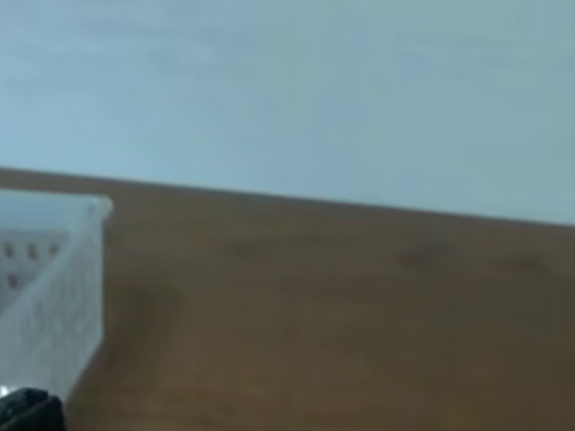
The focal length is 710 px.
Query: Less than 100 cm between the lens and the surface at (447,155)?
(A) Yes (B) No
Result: A
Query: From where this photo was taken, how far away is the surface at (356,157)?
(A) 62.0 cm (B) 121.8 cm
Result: A
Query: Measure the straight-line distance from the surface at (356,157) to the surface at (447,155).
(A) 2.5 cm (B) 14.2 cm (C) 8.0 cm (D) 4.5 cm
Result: C
